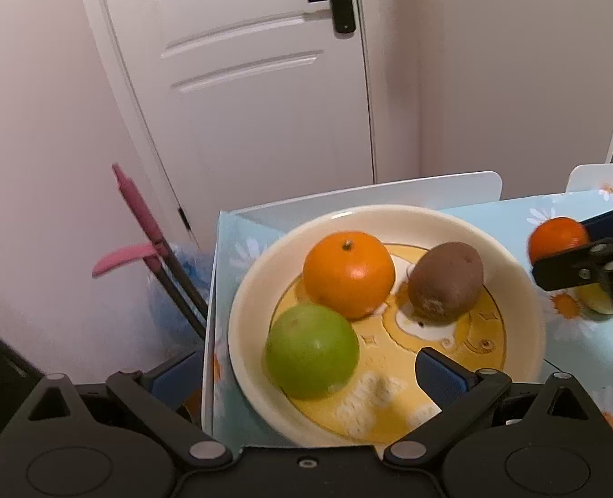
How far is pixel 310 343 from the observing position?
0.174m

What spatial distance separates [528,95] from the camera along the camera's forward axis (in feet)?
1.751

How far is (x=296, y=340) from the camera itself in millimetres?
175

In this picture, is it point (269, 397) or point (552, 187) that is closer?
point (269, 397)

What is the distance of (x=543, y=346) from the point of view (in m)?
0.159

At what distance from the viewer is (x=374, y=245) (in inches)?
8.72

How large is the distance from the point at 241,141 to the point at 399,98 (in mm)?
582

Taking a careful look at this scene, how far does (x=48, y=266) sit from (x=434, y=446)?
0.778 m

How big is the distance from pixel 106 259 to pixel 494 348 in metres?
0.458

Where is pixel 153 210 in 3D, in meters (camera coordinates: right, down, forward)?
(-0.574, -0.153, 1.189)

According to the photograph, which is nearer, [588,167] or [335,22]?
[588,167]

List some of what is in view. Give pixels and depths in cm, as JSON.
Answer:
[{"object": "pink mop handle", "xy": [139, 210], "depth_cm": 38.1}, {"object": "small tangerine", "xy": [557, 237], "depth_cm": 14.2}, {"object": "cream plate", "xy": [527, 288], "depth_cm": 19.3}, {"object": "kiwi", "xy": [445, 283], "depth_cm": 20.2}, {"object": "green apple", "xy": [311, 350], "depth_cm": 17.3}]

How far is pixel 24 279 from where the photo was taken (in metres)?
0.493

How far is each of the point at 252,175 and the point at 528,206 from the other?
1.061m

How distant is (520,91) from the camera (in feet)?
1.828

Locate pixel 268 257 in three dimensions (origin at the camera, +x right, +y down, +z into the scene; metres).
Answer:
(-0.029, 0.006, 0.254)

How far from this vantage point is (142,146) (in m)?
1.081

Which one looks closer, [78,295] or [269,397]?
[269,397]
